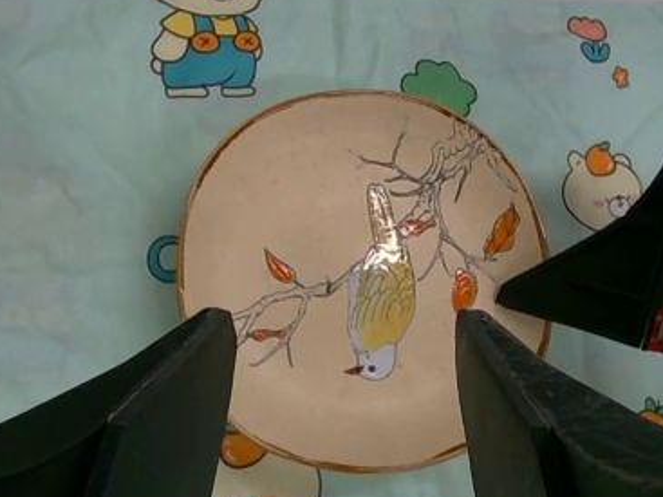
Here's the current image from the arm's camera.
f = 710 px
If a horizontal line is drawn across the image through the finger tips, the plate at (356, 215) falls above it.
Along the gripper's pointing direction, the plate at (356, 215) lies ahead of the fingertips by 17.3cm.
